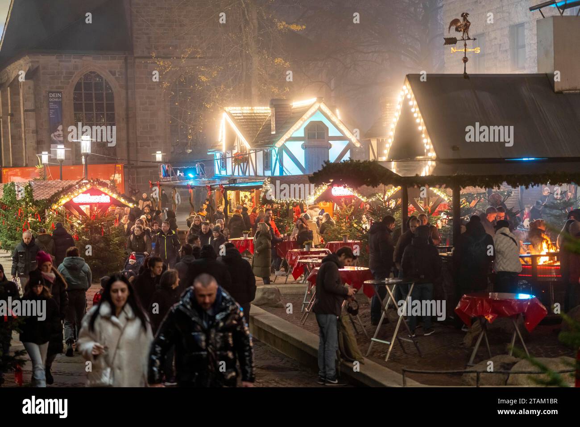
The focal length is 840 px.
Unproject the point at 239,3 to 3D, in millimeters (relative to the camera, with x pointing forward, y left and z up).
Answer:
(36656, 2211, 9165)

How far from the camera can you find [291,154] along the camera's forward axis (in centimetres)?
3162

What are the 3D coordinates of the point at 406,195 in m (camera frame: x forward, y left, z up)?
(13.10, -1.82, 0.27)

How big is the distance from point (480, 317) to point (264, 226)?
23.7ft

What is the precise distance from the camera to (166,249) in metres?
16.7

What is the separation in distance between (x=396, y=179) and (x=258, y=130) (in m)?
23.7

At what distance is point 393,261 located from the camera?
483 inches

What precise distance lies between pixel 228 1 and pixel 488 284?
28.7 meters

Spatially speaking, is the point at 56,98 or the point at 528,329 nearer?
the point at 528,329

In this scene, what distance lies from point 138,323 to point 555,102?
8.69m

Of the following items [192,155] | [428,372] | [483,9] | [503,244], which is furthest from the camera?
[192,155]

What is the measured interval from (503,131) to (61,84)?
1414 inches

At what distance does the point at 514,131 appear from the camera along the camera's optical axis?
1221 centimetres

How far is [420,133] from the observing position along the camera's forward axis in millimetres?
12891

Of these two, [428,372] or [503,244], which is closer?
[428,372]

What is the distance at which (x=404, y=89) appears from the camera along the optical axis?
43.4 feet

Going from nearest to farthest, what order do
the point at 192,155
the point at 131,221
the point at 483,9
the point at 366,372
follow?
1. the point at 366,372
2. the point at 131,221
3. the point at 483,9
4. the point at 192,155

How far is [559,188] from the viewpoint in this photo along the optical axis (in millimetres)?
23016

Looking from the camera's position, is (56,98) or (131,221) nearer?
(131,221)

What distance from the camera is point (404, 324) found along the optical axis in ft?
34.9

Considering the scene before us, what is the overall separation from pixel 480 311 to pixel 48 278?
5.01 meters

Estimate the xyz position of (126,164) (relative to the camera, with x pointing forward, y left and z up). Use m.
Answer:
(45.06, 8.80, 2.62)
